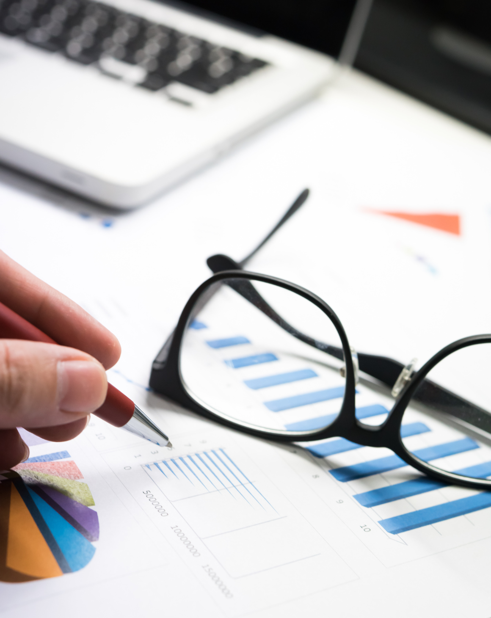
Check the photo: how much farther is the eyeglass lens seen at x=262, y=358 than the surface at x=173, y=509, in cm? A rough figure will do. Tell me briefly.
by 5 cm
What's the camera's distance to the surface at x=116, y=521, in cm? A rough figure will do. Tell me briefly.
Around 20 cm.
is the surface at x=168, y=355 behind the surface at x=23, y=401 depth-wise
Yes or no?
yes
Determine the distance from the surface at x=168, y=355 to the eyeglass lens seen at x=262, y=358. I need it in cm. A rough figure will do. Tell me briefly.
Around 3 cm.
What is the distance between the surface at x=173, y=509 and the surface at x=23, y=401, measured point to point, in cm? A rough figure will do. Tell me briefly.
They're about 5 cm apart.
